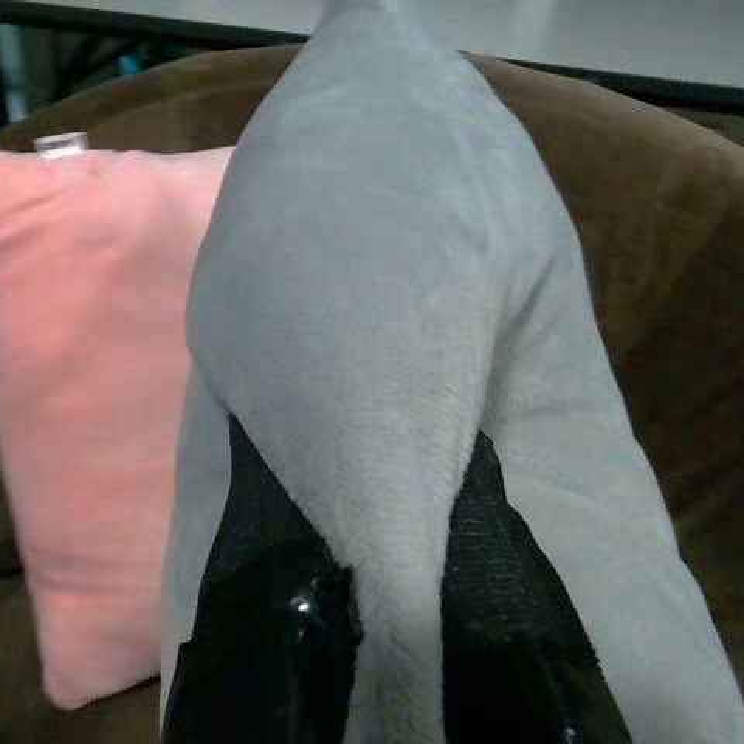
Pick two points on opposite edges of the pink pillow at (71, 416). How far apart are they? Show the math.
Physical span ~ 38.5 cm
Edge pixels: (70, 707), (73, 157)
Span in pixels = sqrt((73 - 70)**2 + (707 - 157)**2) = 550 px
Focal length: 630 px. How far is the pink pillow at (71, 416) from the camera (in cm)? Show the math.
Depth = focal length * physical span / span in pixels = 630 * 38.5 / 550 = 44.1 cm
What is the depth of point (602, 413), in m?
0.136
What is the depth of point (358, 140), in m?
0.110
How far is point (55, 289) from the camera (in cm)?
41.0
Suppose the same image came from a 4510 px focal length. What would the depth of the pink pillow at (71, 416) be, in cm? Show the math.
Depth = focal length * physical span / span in pixels = 4510 * 38.5 / 550 = 315.7 cm
